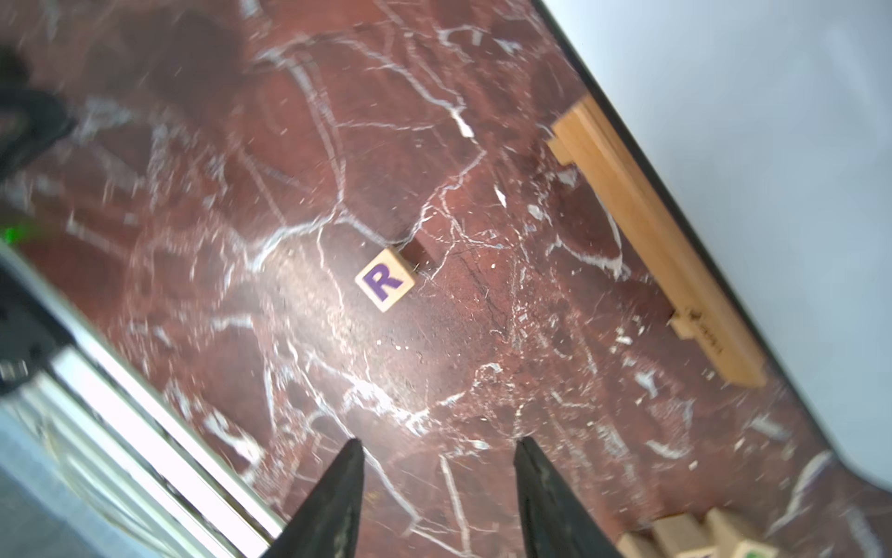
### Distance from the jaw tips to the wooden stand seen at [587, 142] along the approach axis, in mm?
118 mm.

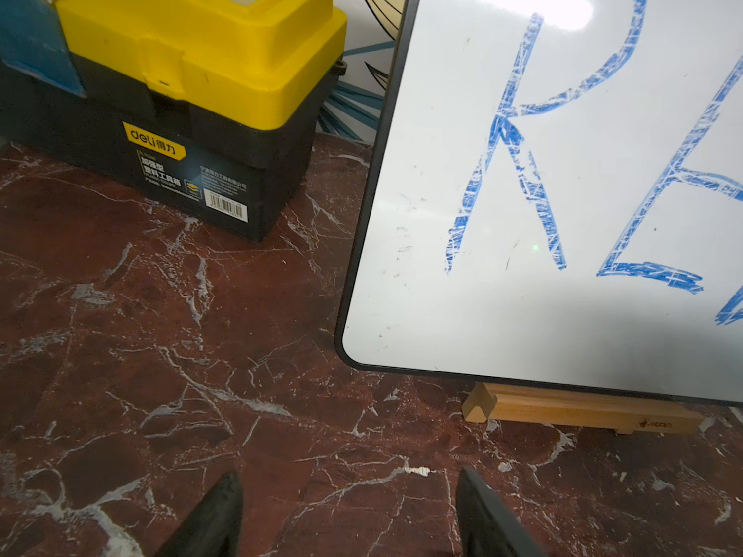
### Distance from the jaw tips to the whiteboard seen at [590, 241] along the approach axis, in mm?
137 mm.

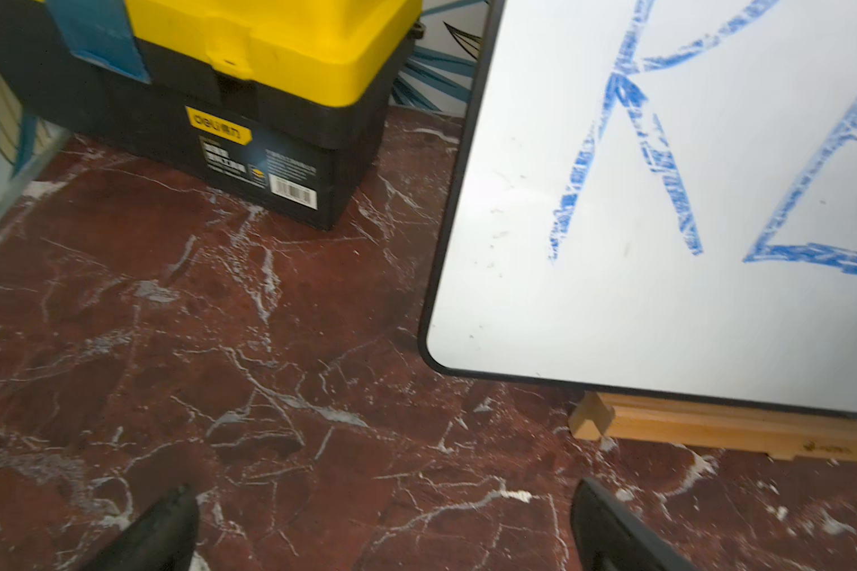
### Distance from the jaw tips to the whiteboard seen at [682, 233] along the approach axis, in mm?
121 mm.

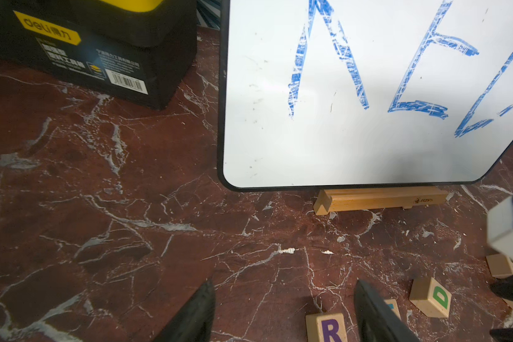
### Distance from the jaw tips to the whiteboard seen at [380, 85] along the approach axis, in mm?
143 mm.

